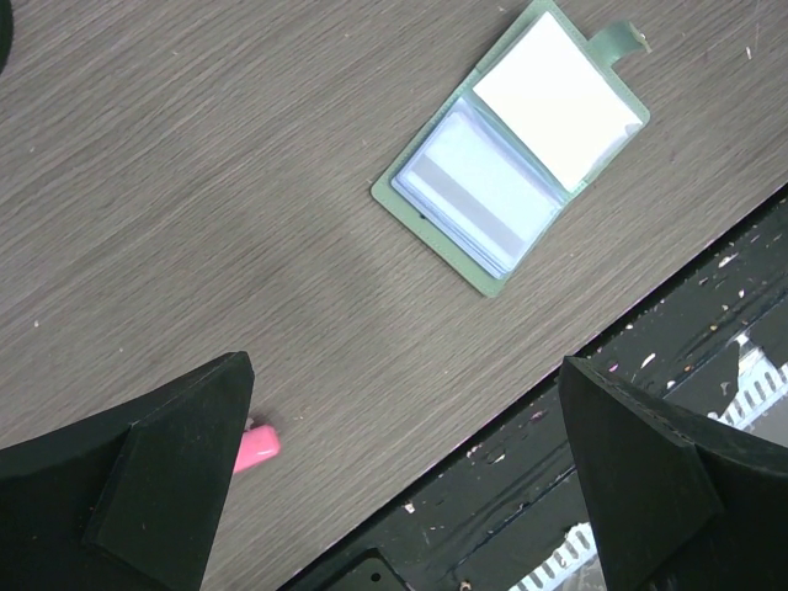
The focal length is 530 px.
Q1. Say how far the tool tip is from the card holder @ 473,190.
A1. Around 20.0 centimetres

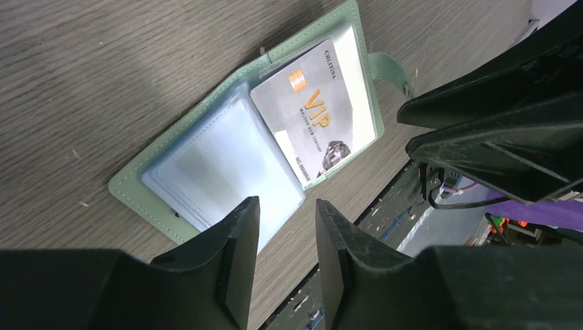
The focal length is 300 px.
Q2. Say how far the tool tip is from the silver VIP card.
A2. Around 6.0 centimetres

